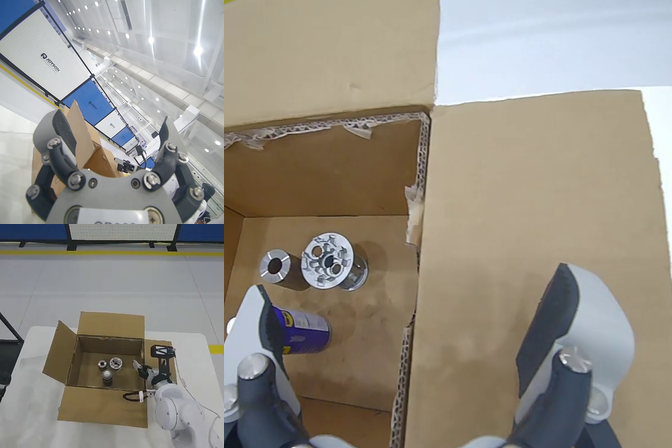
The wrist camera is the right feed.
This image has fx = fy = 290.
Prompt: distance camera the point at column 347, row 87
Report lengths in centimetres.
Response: Around 20.8 centimetres.

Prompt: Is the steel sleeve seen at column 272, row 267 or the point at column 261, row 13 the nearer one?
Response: The point at column 261, row 13, I think.

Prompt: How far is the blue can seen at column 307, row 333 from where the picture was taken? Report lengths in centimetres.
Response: Looks like 25.5 centimetres.

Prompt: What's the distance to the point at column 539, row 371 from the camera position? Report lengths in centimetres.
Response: I'd say 8.0 centimetres.

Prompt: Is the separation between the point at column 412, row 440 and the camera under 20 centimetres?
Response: Yes.

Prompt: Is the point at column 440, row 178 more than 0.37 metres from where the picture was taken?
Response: No.

